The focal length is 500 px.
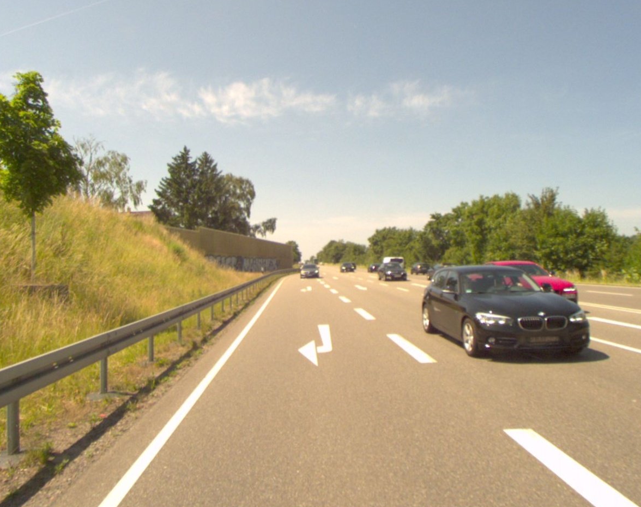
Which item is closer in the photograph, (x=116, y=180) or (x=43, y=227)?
(x=43, y=227)

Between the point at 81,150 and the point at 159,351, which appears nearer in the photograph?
the point at 159,351

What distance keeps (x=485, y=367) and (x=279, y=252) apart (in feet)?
235

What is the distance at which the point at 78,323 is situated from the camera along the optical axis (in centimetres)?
1059

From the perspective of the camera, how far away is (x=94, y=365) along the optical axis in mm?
5594

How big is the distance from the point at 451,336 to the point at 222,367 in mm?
4026

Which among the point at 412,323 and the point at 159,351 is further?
the point at 412,323

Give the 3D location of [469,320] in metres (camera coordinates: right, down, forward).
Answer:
(2.51, 1.15, 8.55)

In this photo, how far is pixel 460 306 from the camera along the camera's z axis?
8.75 meters

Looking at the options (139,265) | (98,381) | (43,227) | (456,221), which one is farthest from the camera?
(456,221)

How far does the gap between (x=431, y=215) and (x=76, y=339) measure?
2914 inches

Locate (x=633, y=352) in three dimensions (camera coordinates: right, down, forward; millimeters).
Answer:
(5330, 1698, 8688)

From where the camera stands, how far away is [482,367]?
7.81 metres

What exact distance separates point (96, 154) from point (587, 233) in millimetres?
49281

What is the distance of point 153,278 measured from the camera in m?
20.4

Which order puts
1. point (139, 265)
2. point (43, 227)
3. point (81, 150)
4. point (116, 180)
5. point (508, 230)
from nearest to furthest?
point (43, 227)
point (139, 265)
point (508, 230)
point (116, 180)
point (81, 150)

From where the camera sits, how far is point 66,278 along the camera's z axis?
45.2 ft

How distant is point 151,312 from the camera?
533 inches

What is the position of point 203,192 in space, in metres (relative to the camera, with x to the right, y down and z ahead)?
(-16.57, -8.39, 68.90)

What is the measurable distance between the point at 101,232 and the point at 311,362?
54.9 ft

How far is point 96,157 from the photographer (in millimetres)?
54729

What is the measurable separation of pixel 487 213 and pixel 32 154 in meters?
52.2

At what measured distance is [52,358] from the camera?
805cm
